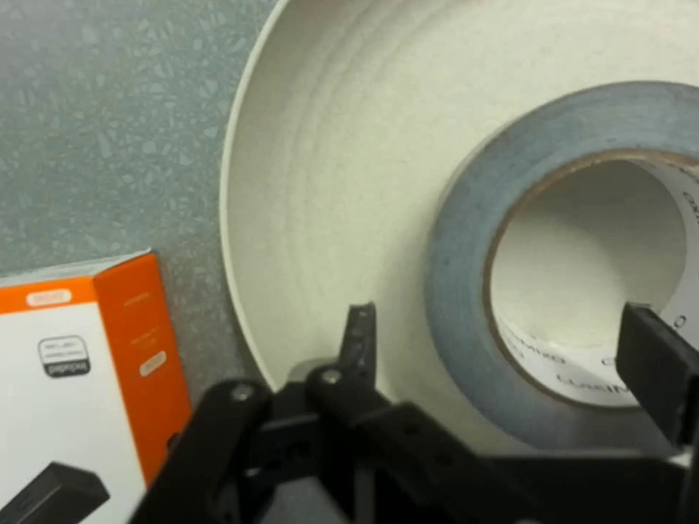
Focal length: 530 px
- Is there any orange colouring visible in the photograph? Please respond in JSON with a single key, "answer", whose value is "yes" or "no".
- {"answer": "yes"}
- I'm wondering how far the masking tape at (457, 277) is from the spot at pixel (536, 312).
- 6.8 cm
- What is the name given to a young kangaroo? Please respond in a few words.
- A joey
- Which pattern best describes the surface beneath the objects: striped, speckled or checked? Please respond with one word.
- Speckled
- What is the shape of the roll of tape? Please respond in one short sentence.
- The roll of tape is ring-shaped.
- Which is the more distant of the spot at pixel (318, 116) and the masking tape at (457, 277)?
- the spot at pixel (318, 116)
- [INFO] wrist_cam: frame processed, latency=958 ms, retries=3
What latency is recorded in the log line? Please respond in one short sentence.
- The recorded latency is 958 ms.
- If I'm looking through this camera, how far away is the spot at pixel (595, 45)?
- 18.6 cm
